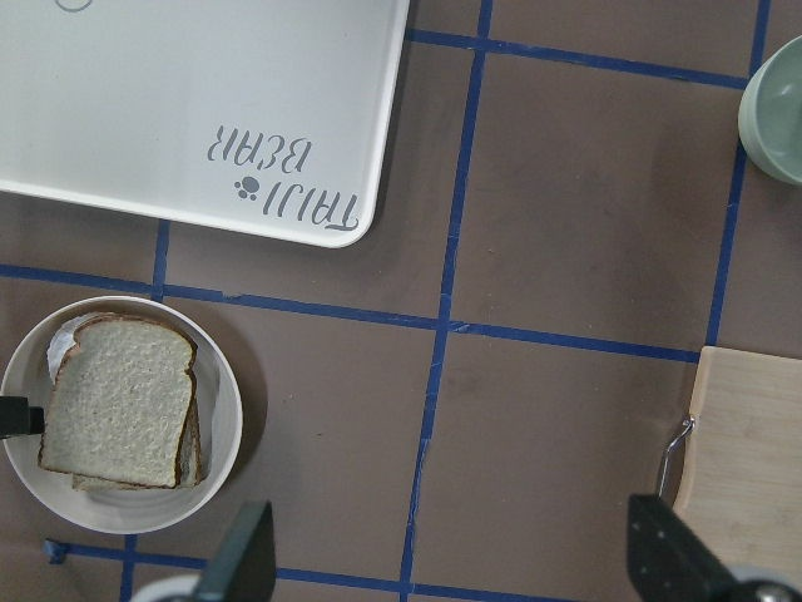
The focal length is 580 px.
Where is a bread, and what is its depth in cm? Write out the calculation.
Pixel: (118, 419)
Edge pixels: (114, 480), (143, 318)
Size in pixels = √((143 - 114)² + (480 - 318)²) = 165 px
True size ≈ 13.5 cm
Depth = focal length × true size / size in pixels = 580 × 13.5 / 165 = 47.5 cm
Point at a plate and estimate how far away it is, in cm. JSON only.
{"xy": [154, 508], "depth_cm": 49.7}
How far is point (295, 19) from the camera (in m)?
0.479
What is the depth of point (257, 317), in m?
0.499
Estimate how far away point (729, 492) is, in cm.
50.8
